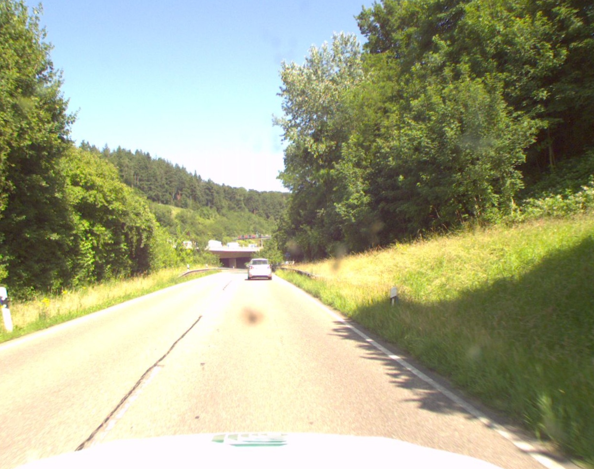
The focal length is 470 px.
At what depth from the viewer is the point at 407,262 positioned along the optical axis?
63.7 ft

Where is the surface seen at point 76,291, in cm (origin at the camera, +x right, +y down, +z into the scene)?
(-893, 226, 1793)

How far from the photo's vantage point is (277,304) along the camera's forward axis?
15.5m

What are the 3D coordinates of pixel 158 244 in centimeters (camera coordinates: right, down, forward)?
(-1117, 80, 3640)

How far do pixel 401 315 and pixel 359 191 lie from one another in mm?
29330

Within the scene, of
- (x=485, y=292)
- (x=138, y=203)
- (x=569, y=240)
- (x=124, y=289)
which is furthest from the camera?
(x=138, y=203)

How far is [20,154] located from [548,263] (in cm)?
1338

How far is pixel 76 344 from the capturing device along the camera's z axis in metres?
8.11

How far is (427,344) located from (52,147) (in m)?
11.9

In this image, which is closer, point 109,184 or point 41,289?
point 41,289

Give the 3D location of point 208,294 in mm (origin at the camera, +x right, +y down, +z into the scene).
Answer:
(-3875, 2546, 19593)

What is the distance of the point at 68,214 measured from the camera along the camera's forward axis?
16982 mm

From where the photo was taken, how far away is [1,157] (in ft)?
35.8

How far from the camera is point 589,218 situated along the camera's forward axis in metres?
13.9

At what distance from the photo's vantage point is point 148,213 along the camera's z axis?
82.7ft

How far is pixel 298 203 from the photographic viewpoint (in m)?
66.1

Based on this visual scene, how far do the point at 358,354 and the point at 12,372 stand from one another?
16.5 feet

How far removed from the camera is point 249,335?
9.28m

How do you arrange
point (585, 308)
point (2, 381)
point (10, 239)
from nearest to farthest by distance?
1. point (2, 381)
2. point (585, 308)
3. point (10, 239)

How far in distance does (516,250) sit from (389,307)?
20.7ft

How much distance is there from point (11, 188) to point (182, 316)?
6031mm

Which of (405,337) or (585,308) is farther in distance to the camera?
(585,308)
